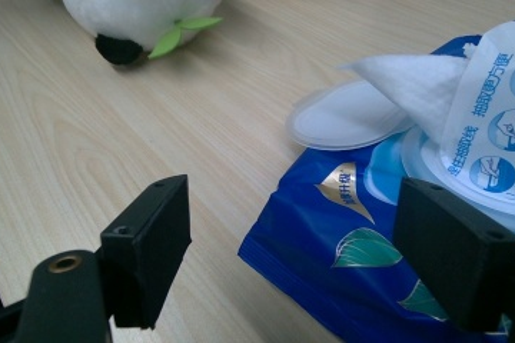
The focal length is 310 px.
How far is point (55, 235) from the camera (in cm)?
17.2
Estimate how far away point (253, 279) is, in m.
0.157
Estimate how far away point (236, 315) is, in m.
0.147
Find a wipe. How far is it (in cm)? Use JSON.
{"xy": [418, 79], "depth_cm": 12.2}
